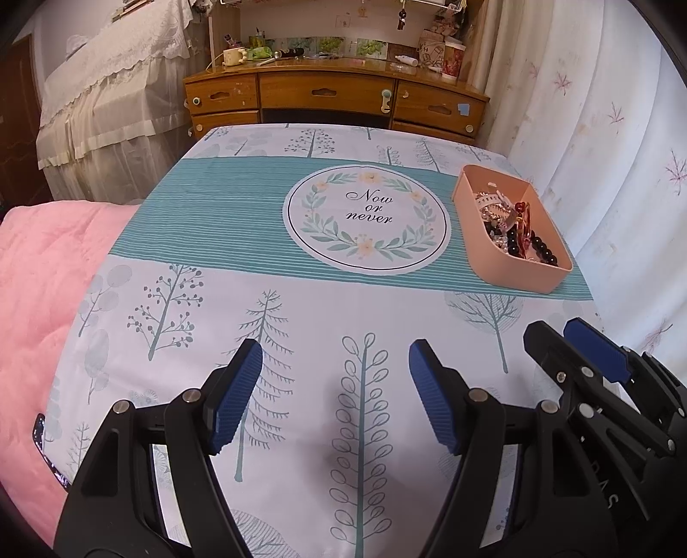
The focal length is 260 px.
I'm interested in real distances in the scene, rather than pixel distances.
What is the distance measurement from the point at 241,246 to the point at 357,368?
173mm

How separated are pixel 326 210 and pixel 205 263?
0.15 meters

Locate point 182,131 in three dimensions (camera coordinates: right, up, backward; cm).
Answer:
(-72.4, 65.0, -94.9)

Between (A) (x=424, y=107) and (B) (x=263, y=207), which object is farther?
(A) (x=424, y=107)

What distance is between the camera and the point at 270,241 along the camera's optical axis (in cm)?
27.4

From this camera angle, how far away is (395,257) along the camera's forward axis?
0.879 ft

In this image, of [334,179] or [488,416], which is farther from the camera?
[334,179]

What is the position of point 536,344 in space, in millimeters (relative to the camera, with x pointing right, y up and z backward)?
(103, -38, -104)

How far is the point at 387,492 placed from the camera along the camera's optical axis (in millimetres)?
134

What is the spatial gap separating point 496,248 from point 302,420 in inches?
8.94

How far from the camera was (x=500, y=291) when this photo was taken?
0.25 meters

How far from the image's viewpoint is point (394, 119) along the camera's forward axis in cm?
84.5

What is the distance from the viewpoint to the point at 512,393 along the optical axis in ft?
0.58

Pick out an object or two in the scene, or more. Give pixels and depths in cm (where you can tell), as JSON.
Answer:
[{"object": "pink quilt", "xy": [39, 279]}, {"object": "pink plastic box", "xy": [503, 258], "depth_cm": 22.1}]

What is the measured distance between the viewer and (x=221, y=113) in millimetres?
869

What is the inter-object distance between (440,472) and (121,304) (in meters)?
0.34

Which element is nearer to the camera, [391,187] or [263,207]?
[263,207]

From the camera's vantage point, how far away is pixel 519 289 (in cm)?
24.8
